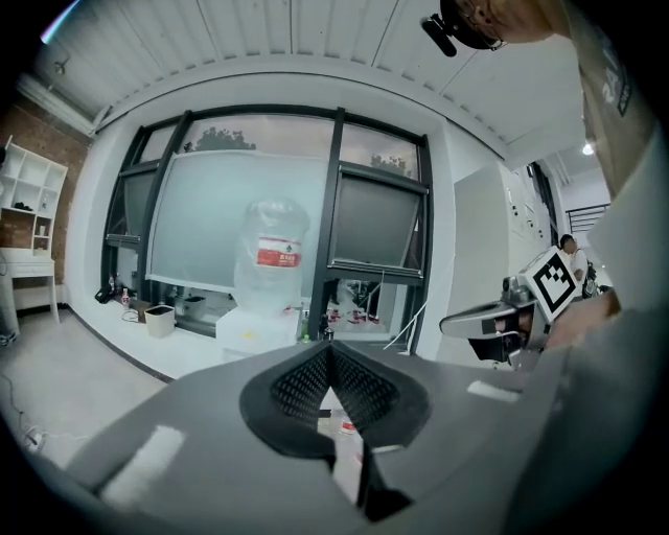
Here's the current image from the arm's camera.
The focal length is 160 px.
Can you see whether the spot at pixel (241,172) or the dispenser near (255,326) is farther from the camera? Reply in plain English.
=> Measured from the camera, the farther of the spot at pixel (241,172) and the dispenser near (255,326) is the spot at pixel (241,172).
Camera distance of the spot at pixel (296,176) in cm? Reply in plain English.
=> In this image, the depth of the spot at pixel (296,176) is roughly 118.8 cm.
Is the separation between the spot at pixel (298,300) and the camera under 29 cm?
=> Nope.
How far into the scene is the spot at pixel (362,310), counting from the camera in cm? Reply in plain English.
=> Seen from the camera, the spot at pixel (362,310) lies at a depth of 136.9 cm.
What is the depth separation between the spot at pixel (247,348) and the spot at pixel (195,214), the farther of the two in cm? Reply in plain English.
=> The distance from the camera to the spot at pixel (195,214) exceeds that to the spot at pixel (247,348) by 58.2 cm.
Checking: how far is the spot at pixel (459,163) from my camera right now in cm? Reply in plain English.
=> As far as I can tell, the spot at pixel (459,163) is 101.1 cm from the camera.
